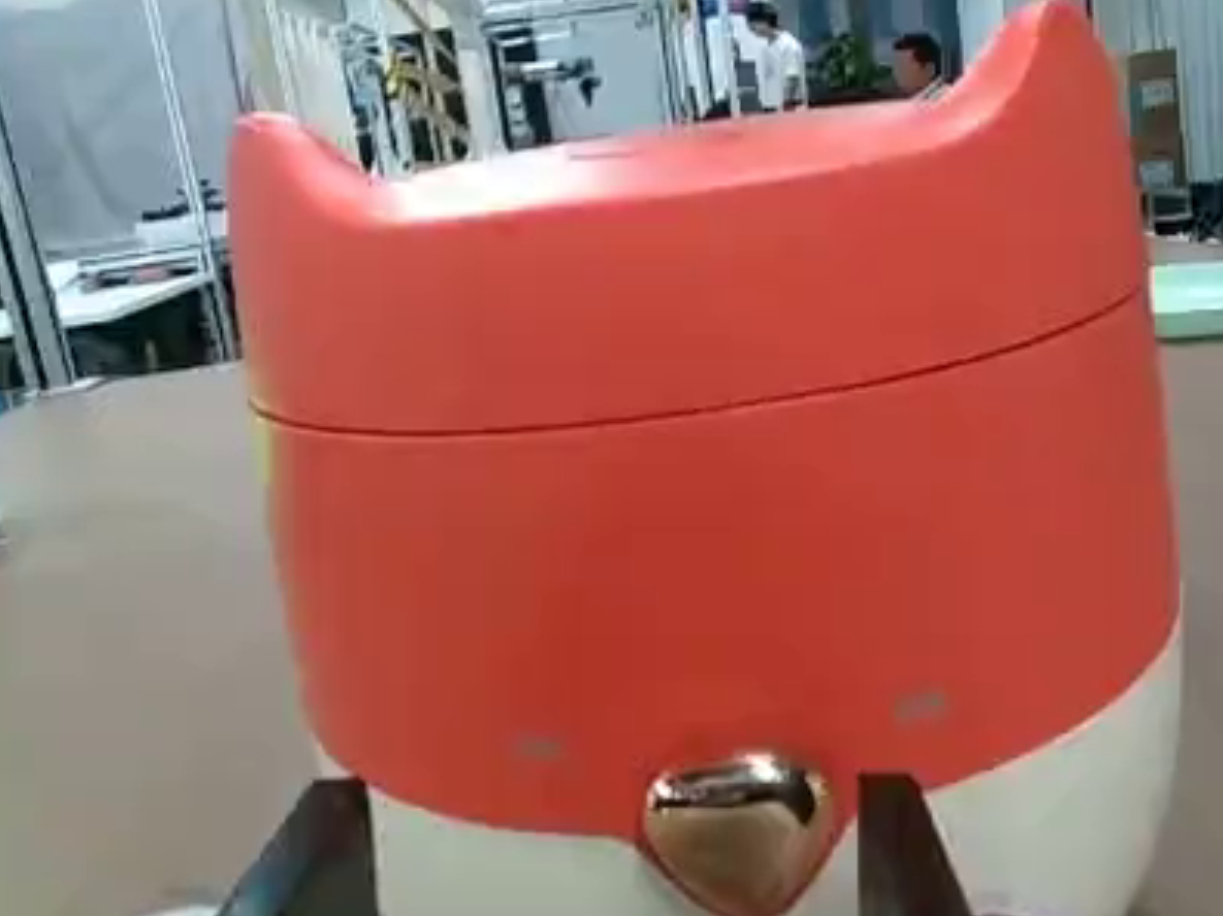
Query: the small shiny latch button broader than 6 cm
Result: No
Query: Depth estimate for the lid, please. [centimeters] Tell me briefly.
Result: 15.5 cm, roughly.
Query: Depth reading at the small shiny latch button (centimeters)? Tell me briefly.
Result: It's 16.5 cm away.
